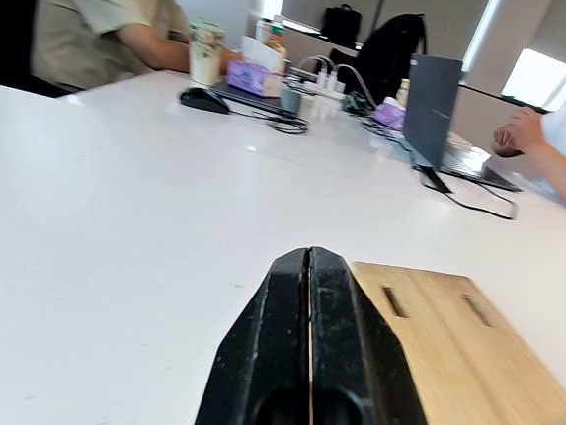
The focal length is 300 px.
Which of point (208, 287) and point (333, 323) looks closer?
point (333, 323)

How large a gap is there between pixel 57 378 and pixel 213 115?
0.602m

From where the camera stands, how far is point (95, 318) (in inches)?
8.14

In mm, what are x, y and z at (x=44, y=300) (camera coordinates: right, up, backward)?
(-162, -61, -210)

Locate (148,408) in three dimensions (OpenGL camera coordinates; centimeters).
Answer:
(-7.6, -11.1, -16.5)

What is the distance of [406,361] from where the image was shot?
0.056m

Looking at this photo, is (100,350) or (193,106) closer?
(100,350)

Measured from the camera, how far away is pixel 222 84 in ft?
2.989

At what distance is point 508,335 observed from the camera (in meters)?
0.256

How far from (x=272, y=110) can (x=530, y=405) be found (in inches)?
30.36

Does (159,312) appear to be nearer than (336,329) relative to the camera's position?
No

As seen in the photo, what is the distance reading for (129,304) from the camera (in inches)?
8.74

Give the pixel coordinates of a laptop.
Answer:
(431,110)

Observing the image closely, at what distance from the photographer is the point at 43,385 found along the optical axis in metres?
0.164

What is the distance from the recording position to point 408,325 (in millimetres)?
238

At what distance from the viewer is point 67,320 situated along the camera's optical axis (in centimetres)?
20.1

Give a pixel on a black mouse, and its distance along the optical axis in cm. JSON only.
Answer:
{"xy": [203, 99], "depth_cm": 67.8}

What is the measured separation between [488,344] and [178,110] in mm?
650

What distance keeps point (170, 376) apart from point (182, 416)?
0.027m
